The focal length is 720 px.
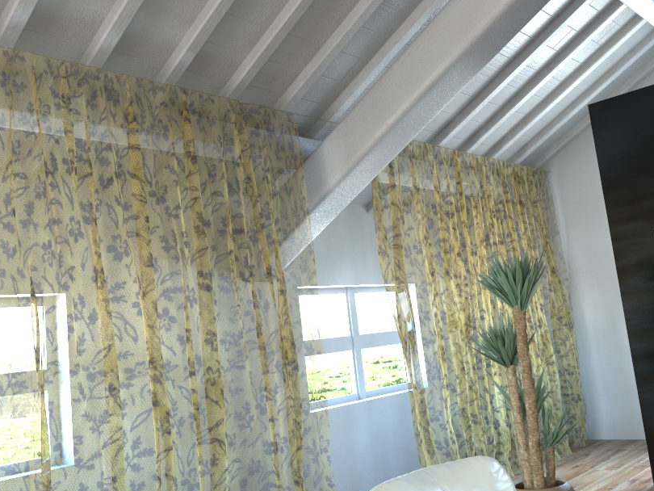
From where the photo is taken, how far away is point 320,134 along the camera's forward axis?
15.9ft

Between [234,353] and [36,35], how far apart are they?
621cm

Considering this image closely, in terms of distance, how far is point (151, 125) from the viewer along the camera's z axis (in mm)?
8918

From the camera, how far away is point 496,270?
3.92 metres

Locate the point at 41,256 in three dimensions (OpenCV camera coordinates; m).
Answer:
(-3.06, 0.11, 7.83)

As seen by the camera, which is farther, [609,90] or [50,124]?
[50,124]

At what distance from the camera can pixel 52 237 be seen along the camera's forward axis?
318 inches

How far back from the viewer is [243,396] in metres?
8.93

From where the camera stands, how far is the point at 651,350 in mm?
4641

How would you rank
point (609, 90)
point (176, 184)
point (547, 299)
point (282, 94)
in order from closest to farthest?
point (282, 94) → point (609, 90) → point (176, 184) → point (547, 299)

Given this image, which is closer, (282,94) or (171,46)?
(171,46)

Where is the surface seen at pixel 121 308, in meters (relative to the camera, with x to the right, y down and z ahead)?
(-2.41, 0.74, 8.57)

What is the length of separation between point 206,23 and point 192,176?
34.0 ft

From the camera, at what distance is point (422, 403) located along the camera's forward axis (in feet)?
48.6

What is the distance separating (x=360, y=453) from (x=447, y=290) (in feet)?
35.7

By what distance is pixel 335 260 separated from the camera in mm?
5760

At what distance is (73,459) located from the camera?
7842mm

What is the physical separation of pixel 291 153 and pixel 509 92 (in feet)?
14.0

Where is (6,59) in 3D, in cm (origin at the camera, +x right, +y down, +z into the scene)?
(-366, -213, 830)

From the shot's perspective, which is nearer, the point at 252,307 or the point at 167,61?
the point at 167,61

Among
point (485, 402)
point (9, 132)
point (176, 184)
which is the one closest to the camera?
point (9, 132)

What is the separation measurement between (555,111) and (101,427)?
5.58 metres

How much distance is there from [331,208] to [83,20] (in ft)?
6.36
